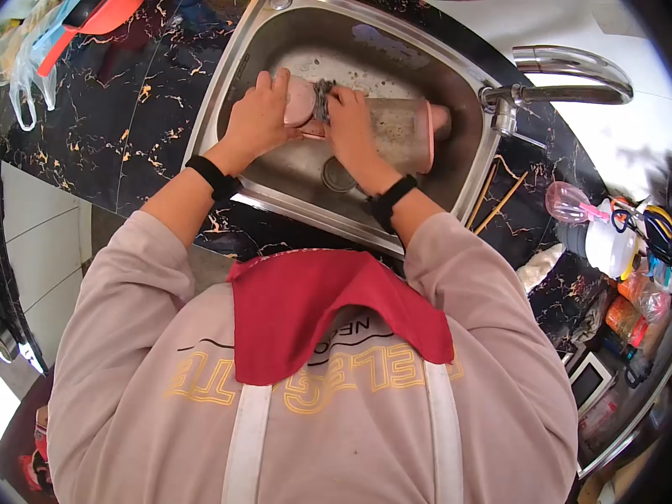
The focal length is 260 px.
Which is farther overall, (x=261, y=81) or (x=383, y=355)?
(x=261, y=81)

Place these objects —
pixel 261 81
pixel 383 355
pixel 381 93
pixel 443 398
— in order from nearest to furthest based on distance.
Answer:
1. pixel 443 398
2. pixel 383 355
3. pixel 261 81
4. pixel 381 93

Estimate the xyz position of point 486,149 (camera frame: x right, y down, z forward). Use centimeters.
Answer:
(28.1, -18.7, 39.2)

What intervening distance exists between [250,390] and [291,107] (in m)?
0.354

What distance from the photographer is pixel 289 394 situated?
149 millimetres

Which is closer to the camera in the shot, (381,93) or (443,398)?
(443,398)

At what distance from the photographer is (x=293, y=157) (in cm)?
55.0

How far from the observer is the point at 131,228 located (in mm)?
202

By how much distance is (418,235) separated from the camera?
306mm

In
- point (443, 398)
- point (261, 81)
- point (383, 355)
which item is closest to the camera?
point (443, 398)

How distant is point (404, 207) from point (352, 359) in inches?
8.60

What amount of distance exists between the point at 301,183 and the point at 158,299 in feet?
1.328

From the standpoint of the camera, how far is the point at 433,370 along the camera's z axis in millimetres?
160

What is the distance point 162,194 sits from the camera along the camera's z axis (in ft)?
0.772

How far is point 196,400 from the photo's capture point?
12.6 centimetres

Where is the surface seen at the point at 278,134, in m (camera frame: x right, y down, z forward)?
(-0.076, -0.159, 0.319)

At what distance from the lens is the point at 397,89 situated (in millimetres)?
503

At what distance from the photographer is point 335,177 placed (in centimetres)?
54.3

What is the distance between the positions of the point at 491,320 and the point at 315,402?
0.161 meters

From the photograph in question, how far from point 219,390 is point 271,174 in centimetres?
47.3

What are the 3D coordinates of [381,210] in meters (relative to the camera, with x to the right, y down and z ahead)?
(0.071, -0.063, 0.391)

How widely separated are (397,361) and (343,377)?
0.040 meters
